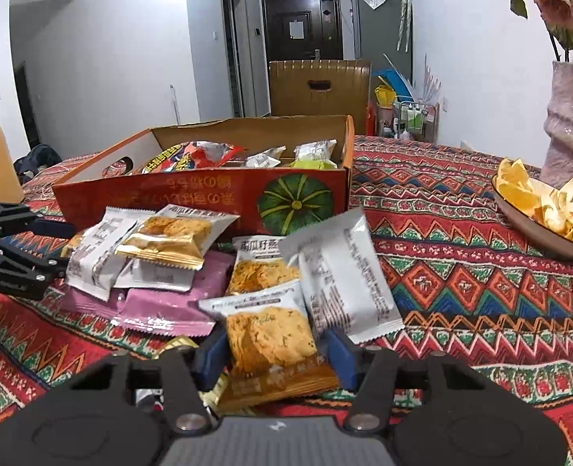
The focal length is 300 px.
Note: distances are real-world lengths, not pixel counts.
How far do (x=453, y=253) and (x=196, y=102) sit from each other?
9.186 feet

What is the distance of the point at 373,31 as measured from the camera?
2.221 m

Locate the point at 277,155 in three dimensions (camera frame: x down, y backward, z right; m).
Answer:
(-0.108, -0.403, -0.012)

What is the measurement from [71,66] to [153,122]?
1.487 metres

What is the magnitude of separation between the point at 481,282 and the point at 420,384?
0.531 feet

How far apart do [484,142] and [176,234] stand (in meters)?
1.225

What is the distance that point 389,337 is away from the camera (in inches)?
6.38

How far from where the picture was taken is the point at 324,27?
143.50 inches

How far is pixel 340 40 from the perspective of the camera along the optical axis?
371.7 cm

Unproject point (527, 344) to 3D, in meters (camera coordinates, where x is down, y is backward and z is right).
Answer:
(0.069, -0.140, 0.165)

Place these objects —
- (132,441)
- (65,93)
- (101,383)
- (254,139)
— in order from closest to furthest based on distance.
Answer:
(132,441) < (101,383) < (254,139) < (65,93)

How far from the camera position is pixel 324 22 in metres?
3.597

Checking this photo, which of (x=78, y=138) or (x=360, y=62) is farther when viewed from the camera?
(x=78, y=138)

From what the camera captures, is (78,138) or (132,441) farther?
(78,138)

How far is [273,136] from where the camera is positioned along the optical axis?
1.354ft

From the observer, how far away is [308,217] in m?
0.224

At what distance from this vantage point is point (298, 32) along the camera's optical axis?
375.5 centimetres

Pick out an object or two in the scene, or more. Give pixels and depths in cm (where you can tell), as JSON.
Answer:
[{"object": "red patterned woven cloth", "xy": [457, 233], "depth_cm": 25.4}, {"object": "dark wooden entrance door", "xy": [304, 30], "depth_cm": 371.8}, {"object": "pink textured flower vase", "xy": [569, 125]}]
